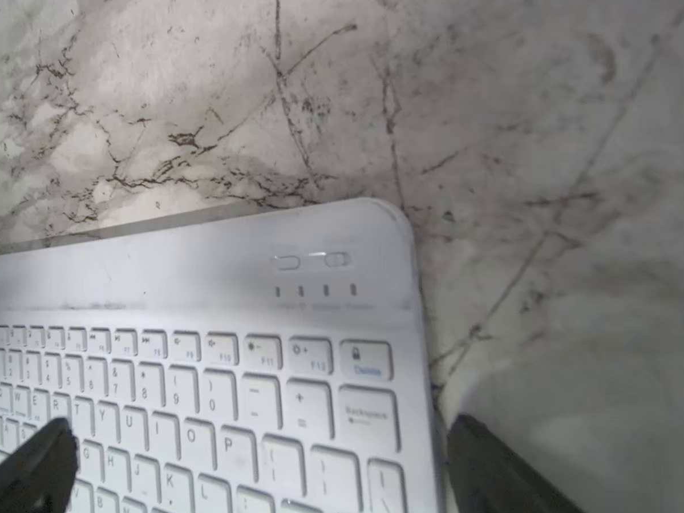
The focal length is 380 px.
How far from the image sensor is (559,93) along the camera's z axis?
0.096 m

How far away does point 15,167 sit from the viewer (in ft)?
0.577

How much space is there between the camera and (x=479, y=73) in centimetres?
10.1

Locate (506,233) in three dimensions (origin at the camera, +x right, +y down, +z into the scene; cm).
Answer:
(3.8, -0.6, 10.1)

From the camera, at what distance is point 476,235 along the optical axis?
10.3 cm

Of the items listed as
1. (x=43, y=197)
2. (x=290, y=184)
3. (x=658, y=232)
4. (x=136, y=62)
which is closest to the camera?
(x=658, y=232)

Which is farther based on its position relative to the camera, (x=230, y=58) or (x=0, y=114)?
(x=0, y=114)

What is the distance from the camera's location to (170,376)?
13.6 centimetres

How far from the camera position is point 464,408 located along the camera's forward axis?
4.17 inches

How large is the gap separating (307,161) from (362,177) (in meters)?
0.018

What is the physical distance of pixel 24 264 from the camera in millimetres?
169

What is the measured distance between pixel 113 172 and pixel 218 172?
0.058m

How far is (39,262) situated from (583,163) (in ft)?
0.702

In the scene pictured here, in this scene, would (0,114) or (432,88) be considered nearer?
(432,88)

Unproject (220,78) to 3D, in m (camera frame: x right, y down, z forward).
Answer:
(-0.044, -0.060, 0.127)

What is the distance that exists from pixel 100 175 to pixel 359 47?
0.398 feet

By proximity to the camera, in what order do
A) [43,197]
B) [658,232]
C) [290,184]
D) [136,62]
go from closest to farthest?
[658,232] < [290,184] < [136,62] < [43,197]

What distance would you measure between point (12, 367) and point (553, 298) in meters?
0.238

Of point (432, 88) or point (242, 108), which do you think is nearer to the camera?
point (432, 88)

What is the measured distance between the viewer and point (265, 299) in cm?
12.1

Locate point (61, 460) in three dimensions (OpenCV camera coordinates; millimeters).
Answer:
(-66, 45, 82)

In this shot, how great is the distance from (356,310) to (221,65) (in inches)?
3.60

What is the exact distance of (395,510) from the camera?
11.0 cm
